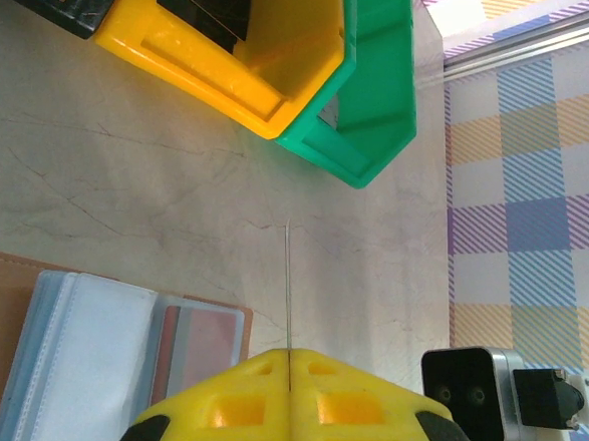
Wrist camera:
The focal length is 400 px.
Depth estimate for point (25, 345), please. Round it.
Close to 13 cm.
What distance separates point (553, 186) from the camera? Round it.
Roughly 66 cm.
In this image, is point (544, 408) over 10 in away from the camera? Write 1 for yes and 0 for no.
0
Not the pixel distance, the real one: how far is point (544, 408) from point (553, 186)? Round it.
61 cm
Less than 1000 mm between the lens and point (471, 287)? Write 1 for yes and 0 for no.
1
